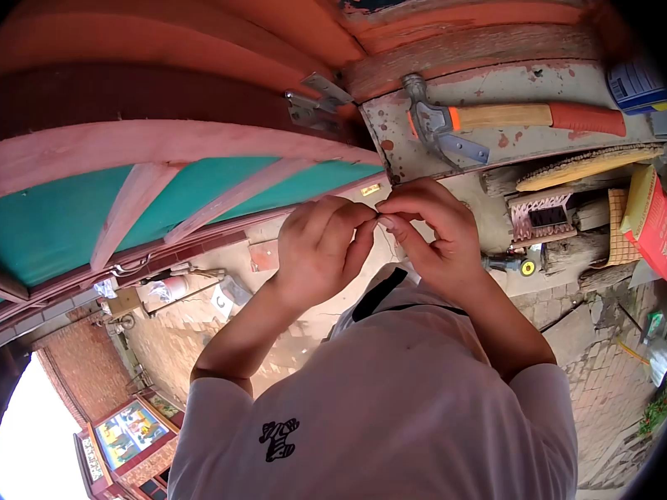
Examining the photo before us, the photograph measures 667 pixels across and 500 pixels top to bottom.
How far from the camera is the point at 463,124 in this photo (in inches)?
8.19

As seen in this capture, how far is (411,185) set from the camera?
0.207 metres

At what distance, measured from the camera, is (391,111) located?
0.260 meters

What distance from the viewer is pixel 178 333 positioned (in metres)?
4.220

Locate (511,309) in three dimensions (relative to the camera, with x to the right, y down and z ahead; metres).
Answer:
(0.213, 0.067, 0.243)

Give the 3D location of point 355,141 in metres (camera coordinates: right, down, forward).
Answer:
(0.030, -0.140, 0.308)

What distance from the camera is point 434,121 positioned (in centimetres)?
21.6

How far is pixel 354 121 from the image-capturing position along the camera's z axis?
0.303 m

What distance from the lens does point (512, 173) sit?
90.3cm

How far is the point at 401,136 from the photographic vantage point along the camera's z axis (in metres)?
0.265

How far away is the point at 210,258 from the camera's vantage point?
2156 millimetres
